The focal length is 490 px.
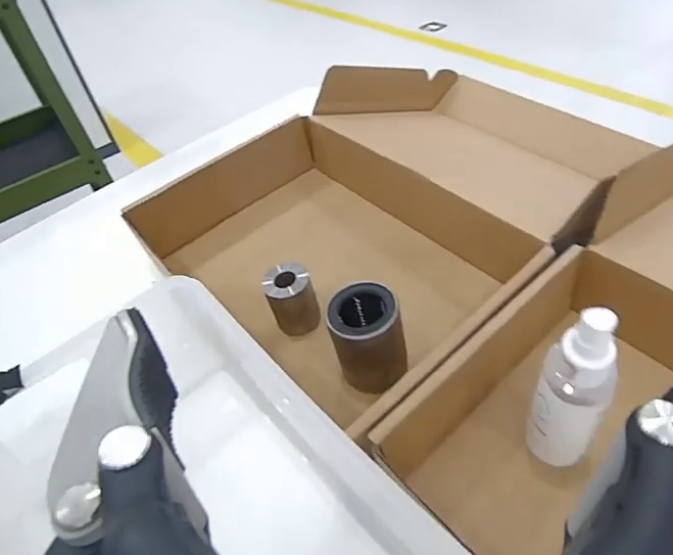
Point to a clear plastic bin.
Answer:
(239, 423)

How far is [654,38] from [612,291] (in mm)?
2291

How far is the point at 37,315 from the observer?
502mm

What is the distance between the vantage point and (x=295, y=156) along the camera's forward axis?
55.3 centimetres

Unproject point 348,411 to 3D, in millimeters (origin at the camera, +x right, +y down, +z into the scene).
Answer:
(6, 97, 359)

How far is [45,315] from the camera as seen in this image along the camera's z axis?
1.639 ft

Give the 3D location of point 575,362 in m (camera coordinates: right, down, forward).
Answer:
(0.116, 0.042, 0.226)

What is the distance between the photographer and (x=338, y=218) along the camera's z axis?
0.507 m

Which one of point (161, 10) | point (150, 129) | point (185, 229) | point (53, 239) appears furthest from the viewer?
point (161, 10)

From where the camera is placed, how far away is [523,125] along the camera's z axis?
0.559 m

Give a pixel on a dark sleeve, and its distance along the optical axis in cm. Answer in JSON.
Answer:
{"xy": [366, 335], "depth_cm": 31.9}

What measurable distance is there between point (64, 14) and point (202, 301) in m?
3.943

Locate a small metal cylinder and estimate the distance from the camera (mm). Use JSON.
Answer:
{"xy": [291, 296], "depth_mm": 386}

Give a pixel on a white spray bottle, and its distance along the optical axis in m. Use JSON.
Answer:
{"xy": [570, 399], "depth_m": 0.240}

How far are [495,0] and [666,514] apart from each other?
3.002 m

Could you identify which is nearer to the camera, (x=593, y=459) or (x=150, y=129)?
(x=593, y=459)

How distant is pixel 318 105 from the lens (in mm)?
533

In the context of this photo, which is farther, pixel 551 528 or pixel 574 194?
pixel 574 194

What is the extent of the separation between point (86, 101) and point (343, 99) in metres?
1.671

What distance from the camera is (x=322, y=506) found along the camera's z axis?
1.057 feet

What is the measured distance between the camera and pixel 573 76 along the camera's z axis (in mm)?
1829
